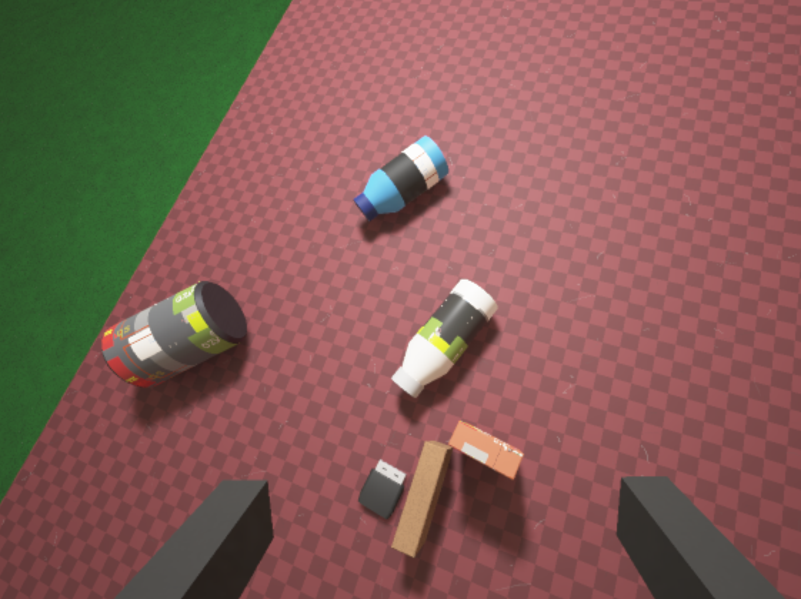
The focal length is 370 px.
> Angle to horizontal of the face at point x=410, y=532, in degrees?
0
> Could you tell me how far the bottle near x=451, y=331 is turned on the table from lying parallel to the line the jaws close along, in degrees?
50
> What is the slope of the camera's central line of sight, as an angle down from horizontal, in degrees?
65
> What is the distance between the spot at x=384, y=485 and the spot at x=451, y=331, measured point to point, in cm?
15.4
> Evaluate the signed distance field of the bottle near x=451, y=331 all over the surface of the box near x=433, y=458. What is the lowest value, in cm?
4.0
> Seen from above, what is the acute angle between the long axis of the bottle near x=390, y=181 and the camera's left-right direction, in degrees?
35
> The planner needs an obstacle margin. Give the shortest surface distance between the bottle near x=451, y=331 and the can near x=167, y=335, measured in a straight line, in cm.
17.3
